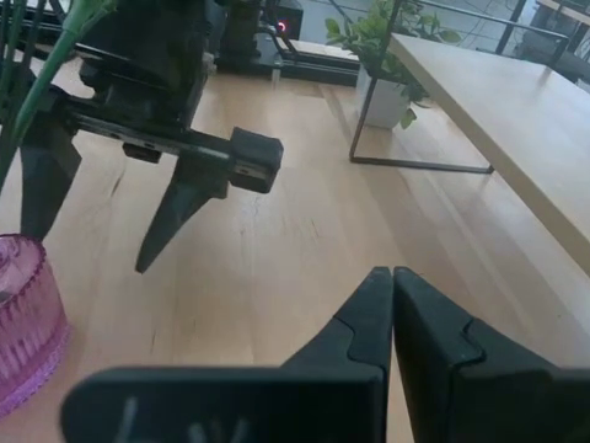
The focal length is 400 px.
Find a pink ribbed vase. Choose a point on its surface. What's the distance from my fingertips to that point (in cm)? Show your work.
Where the fingertips would meet: pixel (394, 287), depth ~ 10.9 cm
Pink ribbed vase: pixel (15, 314), depth ~ 17.8 cm
Ahead = object depth - fingertip depth = 17.8 - 10.9 = 6.9 cm
Right of the fingertips ~ -16.4 cm
Down from the fingertips ~ 2.4 cm
Total distance = sqrt(ahead**2 + right**2 + down**2) = sqrt(6.9**2 + (-16.4)**2 + 2.4**2) = 18.0 cm
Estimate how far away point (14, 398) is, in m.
0.191
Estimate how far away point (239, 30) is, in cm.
55.2
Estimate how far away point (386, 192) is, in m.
0.433
